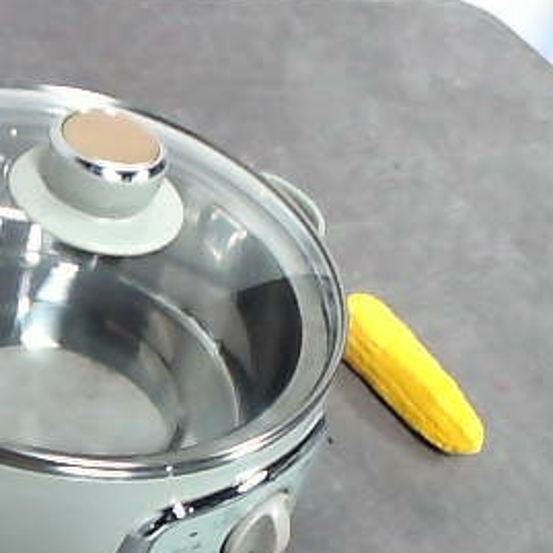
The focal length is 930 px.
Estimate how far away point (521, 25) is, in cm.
126.4
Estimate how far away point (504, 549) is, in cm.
55.4
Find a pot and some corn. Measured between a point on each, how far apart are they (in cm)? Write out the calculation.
Pot: at (44, 336), depth ≈ 51.4 cm
Corn: at (383, 352), depth ≈ 58.9 cm
Difference across the image ≈ 19.4 cm
Depth difference = 58.9 - 51.4 = 7.5 cm
Total distance = √(difference across the image² + depth difference²) = √(19.4² + 7.5²) = 20.8 cm
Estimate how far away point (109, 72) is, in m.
0.772
